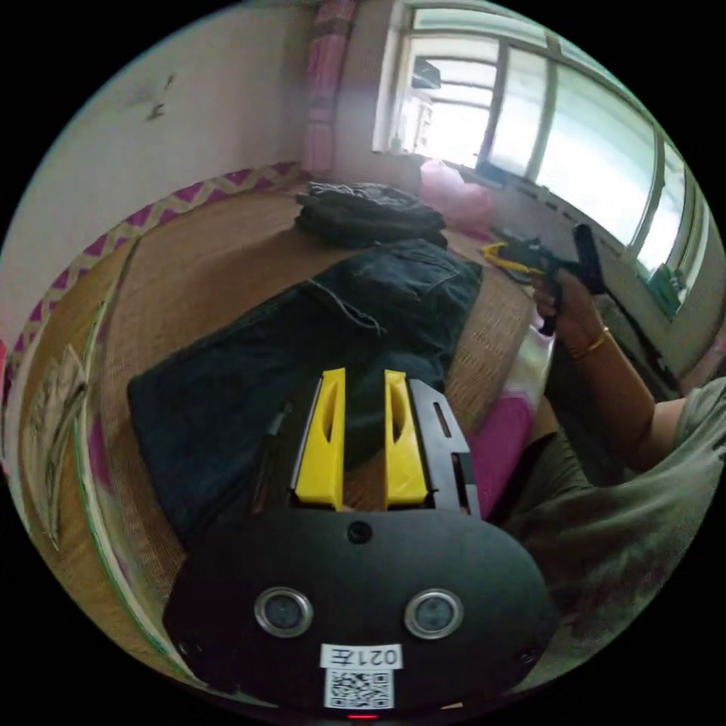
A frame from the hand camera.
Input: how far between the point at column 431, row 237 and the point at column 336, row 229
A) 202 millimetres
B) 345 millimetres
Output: B) 345 millimetres
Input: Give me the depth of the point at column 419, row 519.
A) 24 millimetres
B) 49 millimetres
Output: B) 49 millimetres
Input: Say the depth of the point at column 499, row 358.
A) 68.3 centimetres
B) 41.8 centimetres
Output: B) 41.8 centimetres
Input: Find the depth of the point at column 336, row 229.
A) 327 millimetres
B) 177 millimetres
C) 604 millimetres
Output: C) 604 millimetres
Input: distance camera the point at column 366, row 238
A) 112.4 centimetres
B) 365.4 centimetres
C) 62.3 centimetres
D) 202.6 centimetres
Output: C) 62.3 centimetres
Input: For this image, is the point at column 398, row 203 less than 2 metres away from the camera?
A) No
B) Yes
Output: B) Yes
